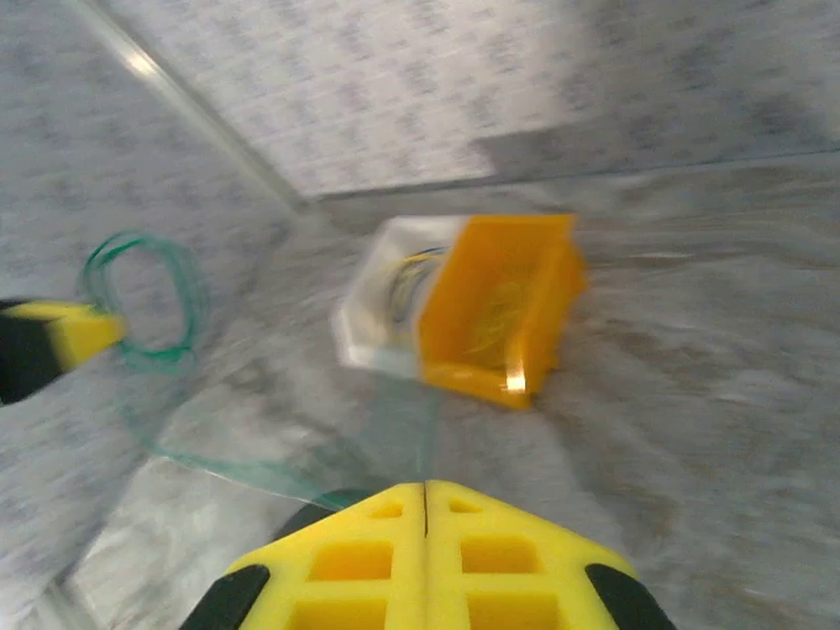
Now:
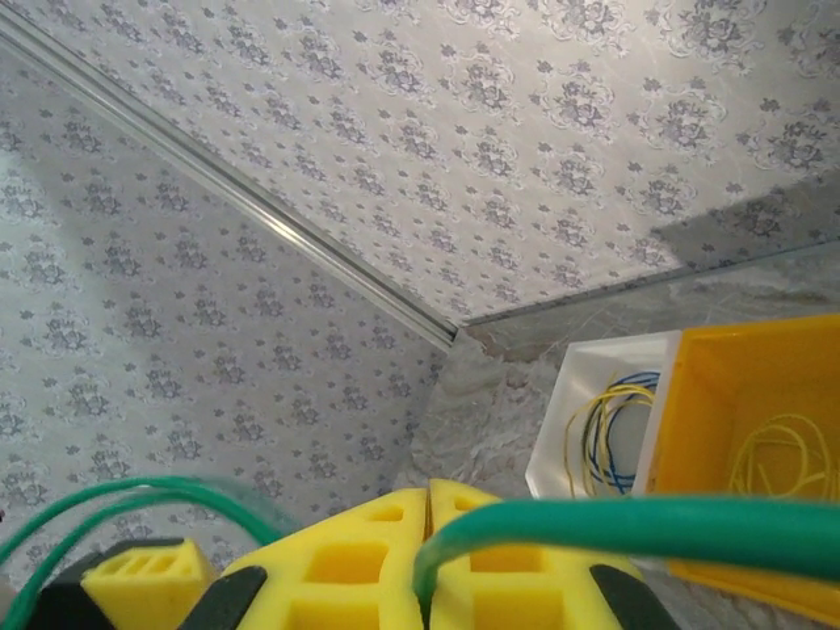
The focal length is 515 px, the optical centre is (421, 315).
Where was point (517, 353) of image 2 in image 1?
[356, 227]
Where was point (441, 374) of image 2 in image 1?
[289, 238]
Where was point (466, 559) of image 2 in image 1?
on the gripper
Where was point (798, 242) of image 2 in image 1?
[573, 170]
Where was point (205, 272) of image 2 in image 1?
[49, 86]
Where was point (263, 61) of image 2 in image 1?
out of view
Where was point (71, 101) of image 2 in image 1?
out of view
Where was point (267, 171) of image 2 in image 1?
out of view
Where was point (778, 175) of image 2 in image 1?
[566, 112]
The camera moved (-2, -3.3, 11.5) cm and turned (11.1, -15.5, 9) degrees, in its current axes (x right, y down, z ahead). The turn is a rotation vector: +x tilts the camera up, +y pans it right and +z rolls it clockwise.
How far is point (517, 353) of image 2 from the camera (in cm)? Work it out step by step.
Match in image 1: (356, 227)
Lens distortion: small
With the camera's turn undone = (356, 227) rotated by (-11.1, 15.5, -9) degrees = (491, 328)
Disparity in x = 491 - 517 = -26 px
Pixels from centre = 491 - 421 = 70 px
Depth = (focal length · move right - pixels from centre · move ahead) / disparity = (515 · (-2) - 70 · 11.5) / (-26) = (-1030 - 805) / (-26) = -1835 / (-26) = 70.6 cm
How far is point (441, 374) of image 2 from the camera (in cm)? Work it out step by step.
Match in image 1: (289, 238)
Lens distortion: small
With the camera's turn undone = (289, 238) rotated by (-11.1, 15.5, -9) degrees = (429, 349)
Disparity in y = 349 - 374 = -25 px
Pixels from centre = 349 - 315 = 34 px
Depth = (focal length · move down - pixels from centre · move ahead) / disparity = (515 · (-3.3) - 34 · 11.5) / (-25) = (-1699.5 - 391) / (-25) = -2090.5 / (-25) = 83.6 cm
